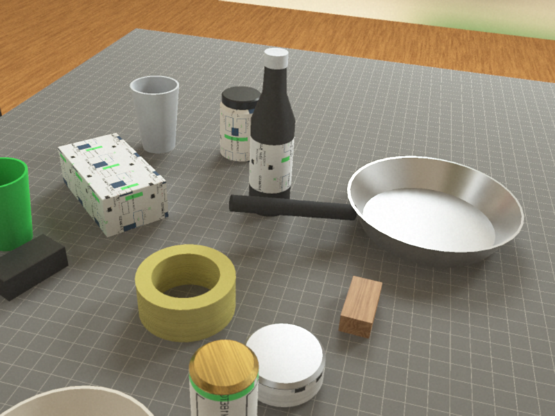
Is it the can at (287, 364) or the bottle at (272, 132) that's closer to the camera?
the can
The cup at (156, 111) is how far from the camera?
0.92 meters
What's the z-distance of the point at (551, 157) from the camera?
1.03 meters
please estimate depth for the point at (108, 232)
0.78 meters
